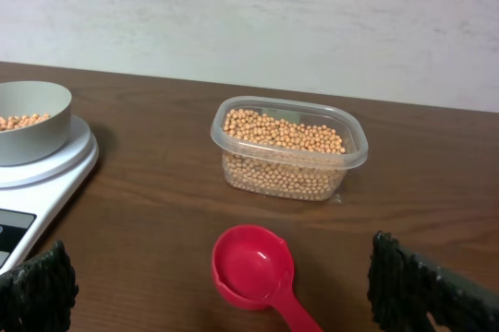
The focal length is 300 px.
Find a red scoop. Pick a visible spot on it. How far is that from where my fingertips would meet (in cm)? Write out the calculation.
Where the fingertips would meet: pixel (214, 274), depth ≈ 9.5 cm
Red scoop: pixel (251, 256), depth ≈ 26.1 cm
Ahead = object depth - fingertip depth = 26.1 - 9.5 = 16.6 cm
Right of the fingertips ≈ 3.2 cm
Down from the fingertips ≈ 4.6 cm
Total distance = sqrt(ahead^2 + right^2 + down^2) = sqrt(16.6^2 + 3.2^2 + 4.6^2) = 17.5 cm
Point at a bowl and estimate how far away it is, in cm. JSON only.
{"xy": [13, 147], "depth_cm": 27.8}
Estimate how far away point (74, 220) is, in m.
0.295
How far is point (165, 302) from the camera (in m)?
0.234
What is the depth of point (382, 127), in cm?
48.2
